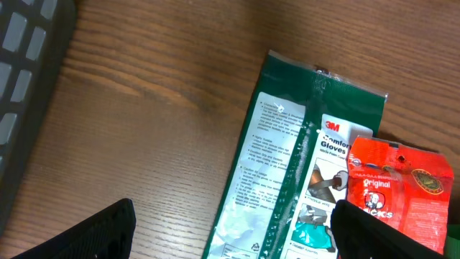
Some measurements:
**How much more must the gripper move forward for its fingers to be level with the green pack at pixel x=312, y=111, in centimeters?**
15.8 cm.

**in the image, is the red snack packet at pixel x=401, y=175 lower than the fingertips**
No.

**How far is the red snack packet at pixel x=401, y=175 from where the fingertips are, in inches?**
8.4 in.

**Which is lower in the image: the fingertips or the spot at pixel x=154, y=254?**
The spot at pixel x=154, y=254.

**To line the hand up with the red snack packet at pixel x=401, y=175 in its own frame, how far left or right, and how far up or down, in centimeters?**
Right 16.9 cm, then down 6.8 cm.

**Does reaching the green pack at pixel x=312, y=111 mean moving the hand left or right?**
Right.

